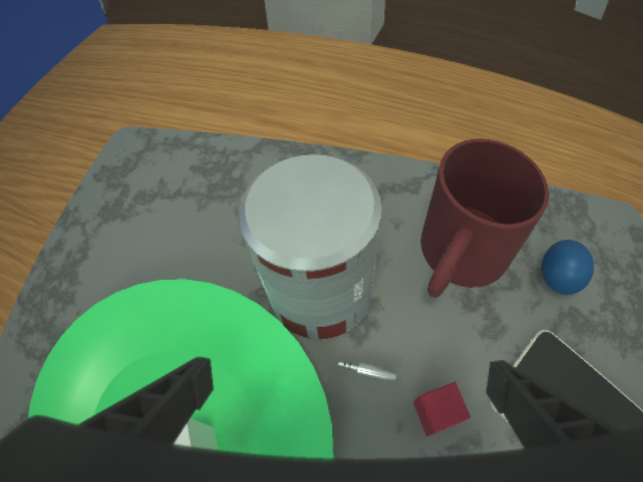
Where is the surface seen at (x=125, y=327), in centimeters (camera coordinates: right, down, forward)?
(-14.6, 6.4, 27.8)

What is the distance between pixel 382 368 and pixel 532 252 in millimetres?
161

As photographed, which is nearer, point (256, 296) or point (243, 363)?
point (243, 363)

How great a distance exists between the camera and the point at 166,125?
417mm

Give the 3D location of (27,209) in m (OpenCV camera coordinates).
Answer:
(-0.321, -0.034, 0.369)

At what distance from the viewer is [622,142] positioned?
378mm

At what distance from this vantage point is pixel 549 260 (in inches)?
10.63

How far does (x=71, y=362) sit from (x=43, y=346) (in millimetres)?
53

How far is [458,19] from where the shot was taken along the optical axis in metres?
2.109

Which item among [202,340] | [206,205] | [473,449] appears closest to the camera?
[473,449]

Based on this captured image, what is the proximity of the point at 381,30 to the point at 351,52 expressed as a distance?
6.023 feet

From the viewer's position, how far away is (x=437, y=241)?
0.279 metres

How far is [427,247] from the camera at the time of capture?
298 mm

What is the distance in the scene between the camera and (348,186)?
0.211 m

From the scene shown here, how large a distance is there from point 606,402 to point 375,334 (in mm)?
180

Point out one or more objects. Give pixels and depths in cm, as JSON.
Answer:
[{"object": "plate", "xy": [177, 330], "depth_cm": 28.0}, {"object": "plug", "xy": [371, 371], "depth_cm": 25.8}, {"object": "ball", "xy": [567, 267], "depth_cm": 25.7}, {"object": "can", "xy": [314, 241], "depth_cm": 19.5}, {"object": "block", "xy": [441, 409], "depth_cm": 22.6}, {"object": "mug", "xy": [490, 196], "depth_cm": 30.7}]

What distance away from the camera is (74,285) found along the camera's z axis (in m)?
0.314

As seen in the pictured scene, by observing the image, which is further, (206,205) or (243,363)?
(206,205)
